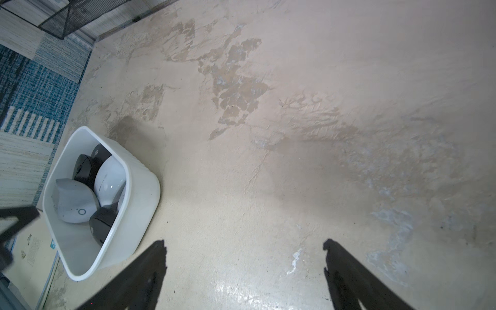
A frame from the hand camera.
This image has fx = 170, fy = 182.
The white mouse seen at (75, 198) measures 3.2 inches across.
